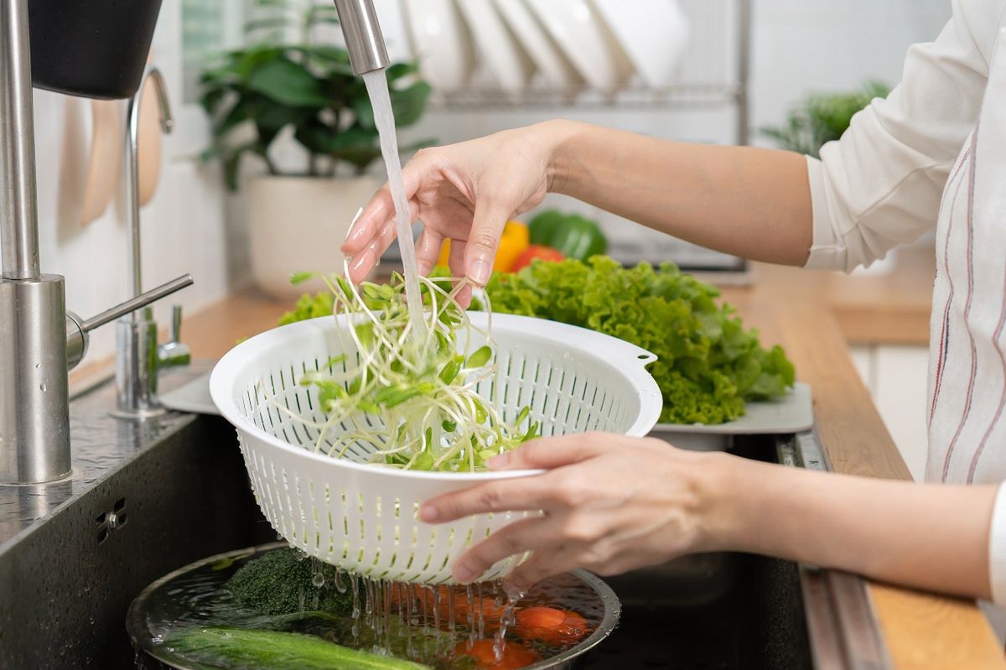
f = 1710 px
Prompt: the shirt cuff at x=823, y=225 vs the white flower pot, which is further away
Answer in a sentence.
Response: That's the white flower pot.

Prompt: Depth of the broccoli floret from the viewer? Report lengths in cm. Tell me briefly.
Response: 89.3 centimeters from the camera.

Prompt: Looking at this photo, what's the depth of pixel x=395, y=358? Report lengths in cm. Answer in a sentence.
Response: It's roughly 88.3 centimeters from the lens.

Prompt: Which object, pixel x=413, y=433 or pixel x=904, y=377, has more distance to the camera? Answer in a sentence.
Response: That would be pixel x=904, y=377.

